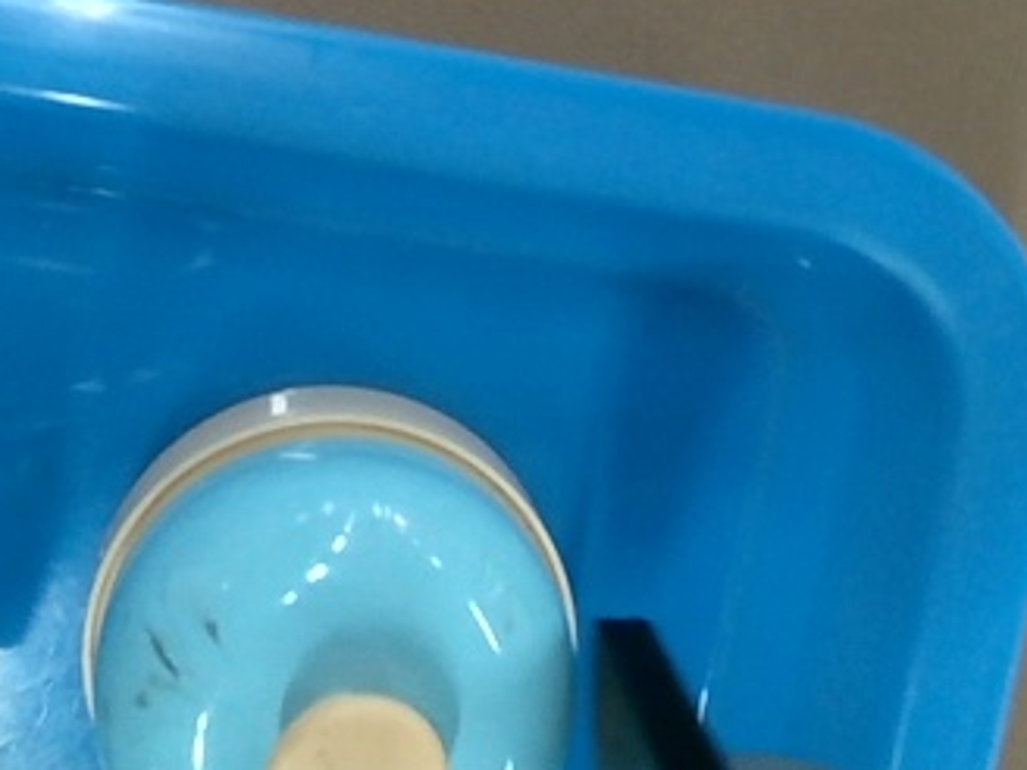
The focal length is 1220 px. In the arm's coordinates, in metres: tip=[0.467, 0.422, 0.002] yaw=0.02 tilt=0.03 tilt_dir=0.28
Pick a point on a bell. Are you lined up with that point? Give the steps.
Bell: at (327, 662)
Where the gripper would land: (268, 652)
Error right in the picture ≈ 0.007 m
Error up in the picture ≈ 0.014 m
Picture right, in the arm's axes = (cos(yaw), sin(yaw)) = (cos(0.02), sin(0.02)) = (1.000, 0.020)
Picture up, in the arm's axes = (-sin(yaw), cos(yaw)) = (-0.020, 1.000)
Move = error right * picture right + error up * picture up = 0.007 * (1.000, 0.020) + 0.014 * (-0.020, 1.000) = (0.007, 0.014) m
Goal = tip + move = (0.467, 0.422) + (0.007, 0.014) = (0.474, 0.436) m
Distance to move = sqrt(0.007^2 + 0.014^2) = 0.016 m
Lined up (within 0.02 m)? 0.016 < 0.02, so yes
